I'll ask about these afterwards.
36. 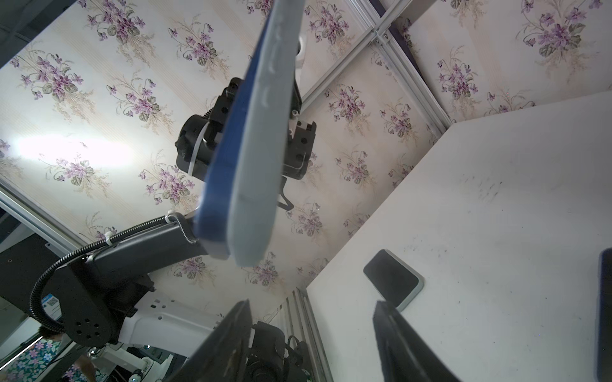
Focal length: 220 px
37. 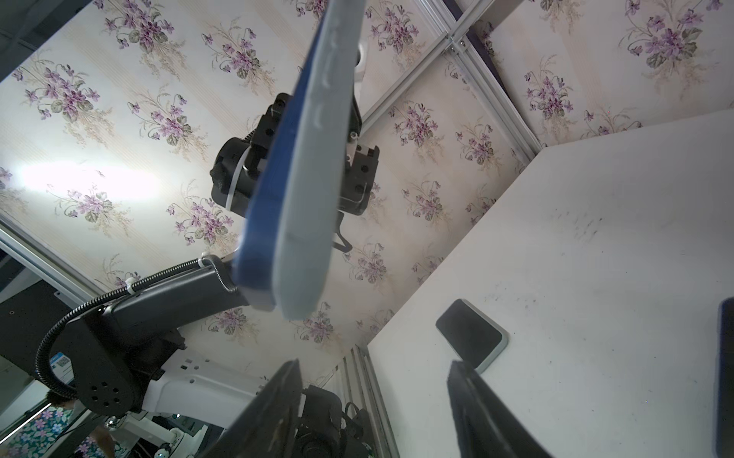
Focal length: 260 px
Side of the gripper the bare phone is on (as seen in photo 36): right
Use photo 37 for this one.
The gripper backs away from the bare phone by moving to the left.
